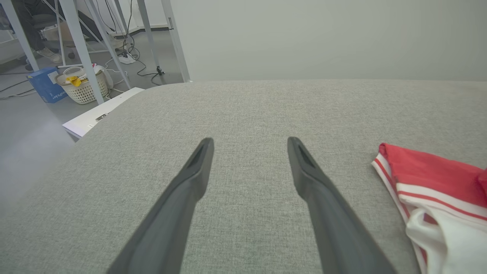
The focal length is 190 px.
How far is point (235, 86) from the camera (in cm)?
36.2
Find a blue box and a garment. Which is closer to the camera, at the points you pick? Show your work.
Blue box: pixel (41, 78), depth ≈ 100.0 cm
Garment: pixel (433, 183), depth ≈ 14.8 cm
Depths: 14.8 < 100.0
Answer: garment
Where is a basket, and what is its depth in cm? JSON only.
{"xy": [80, 93], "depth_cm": 98.4}
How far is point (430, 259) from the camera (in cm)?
12.4
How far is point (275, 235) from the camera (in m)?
0.147
